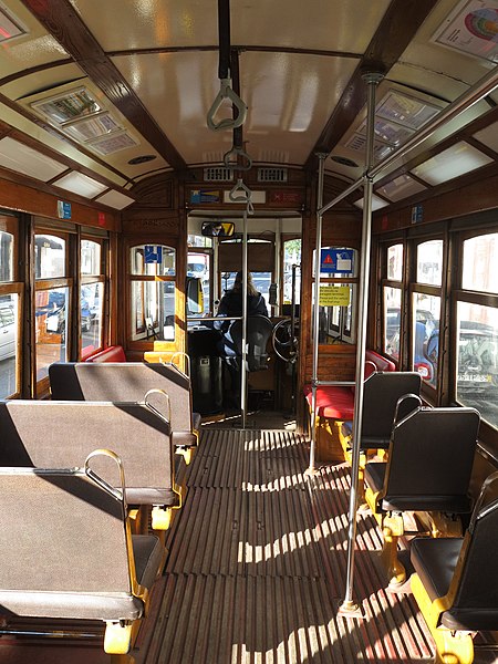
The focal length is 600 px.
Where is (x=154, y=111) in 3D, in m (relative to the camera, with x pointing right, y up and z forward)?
(-0.54, 1.25, 3.39)

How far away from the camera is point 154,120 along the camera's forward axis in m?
3.60

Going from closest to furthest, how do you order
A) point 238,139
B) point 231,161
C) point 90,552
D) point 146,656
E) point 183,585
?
point 90,552 < point 146,656 < point 183,585 < point 238,139 < point 231,161

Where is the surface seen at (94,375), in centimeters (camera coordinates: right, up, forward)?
(-99, -28, 382)

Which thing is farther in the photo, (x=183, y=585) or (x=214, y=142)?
(x=214, y=142)

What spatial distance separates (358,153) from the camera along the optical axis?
417 centimetres

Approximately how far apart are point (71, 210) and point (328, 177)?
2.36 m

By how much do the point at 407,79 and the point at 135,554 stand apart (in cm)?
223

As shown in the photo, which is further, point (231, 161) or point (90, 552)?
point (231, 161)

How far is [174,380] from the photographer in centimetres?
379

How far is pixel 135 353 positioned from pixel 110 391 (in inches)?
82.6

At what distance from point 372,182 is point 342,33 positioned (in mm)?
587

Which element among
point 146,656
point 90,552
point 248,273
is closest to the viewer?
point 90,552

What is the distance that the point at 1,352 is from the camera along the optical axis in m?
3.60

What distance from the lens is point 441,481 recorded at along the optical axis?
292 cm

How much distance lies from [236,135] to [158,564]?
101 inches

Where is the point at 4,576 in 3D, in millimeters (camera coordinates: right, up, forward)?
(-807, -807, 1975)

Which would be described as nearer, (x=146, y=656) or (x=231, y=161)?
(x=146, y=656)

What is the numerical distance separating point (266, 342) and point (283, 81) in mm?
3502

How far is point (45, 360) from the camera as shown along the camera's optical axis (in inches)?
167

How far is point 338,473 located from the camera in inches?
185

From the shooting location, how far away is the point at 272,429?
5.86m

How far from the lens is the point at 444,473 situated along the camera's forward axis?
2912mm
